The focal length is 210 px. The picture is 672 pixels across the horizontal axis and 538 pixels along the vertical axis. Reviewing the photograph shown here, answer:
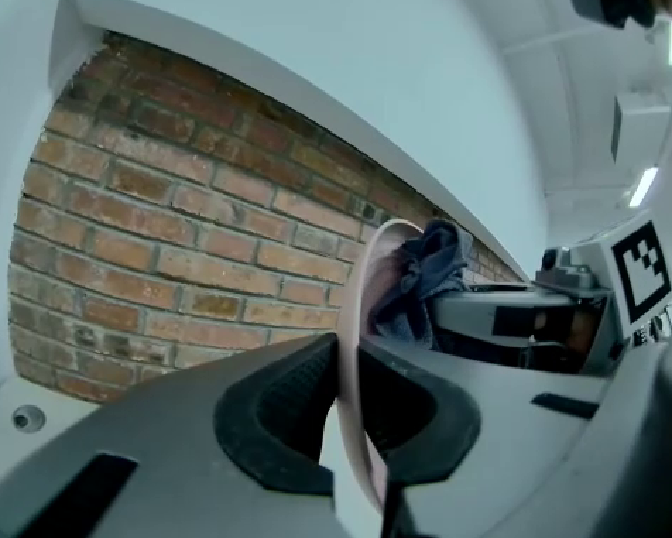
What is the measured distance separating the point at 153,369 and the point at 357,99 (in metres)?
0.626

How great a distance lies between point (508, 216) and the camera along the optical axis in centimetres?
85.2

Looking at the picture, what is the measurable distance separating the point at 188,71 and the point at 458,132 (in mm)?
680

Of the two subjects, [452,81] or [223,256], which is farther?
[452,81]

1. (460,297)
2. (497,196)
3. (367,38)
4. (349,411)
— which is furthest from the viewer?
(497,196)

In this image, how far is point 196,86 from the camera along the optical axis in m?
0.268

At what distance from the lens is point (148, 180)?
272 millimetres

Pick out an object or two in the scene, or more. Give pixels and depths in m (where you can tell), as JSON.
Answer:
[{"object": "pale pink plate", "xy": [350, 362], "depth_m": 0.105}, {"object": "cloth", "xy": [424, 276]}]

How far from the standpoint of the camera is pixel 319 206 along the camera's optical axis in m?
0.468

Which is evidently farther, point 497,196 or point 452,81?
point 497,196

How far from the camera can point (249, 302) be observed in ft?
1.369

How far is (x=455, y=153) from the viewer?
491 millimetres

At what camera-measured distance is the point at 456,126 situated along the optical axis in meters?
0.476

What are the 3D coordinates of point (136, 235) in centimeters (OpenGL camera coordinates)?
(-33.8, 4.5, -27.9)

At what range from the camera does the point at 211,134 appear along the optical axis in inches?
12.22

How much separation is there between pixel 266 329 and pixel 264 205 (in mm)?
262

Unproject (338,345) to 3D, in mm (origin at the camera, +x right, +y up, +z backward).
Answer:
(1, -39, -109)

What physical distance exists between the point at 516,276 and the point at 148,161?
8.241 ft
